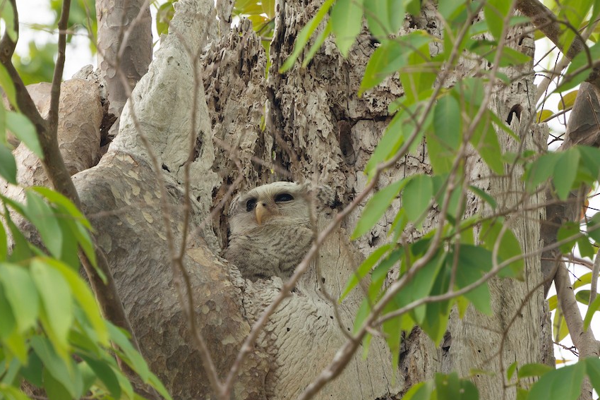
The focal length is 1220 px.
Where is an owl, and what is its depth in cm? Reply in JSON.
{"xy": [270, 229], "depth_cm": 197.0}
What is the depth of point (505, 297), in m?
1.837
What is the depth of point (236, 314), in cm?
171.3
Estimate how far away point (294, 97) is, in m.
2.072
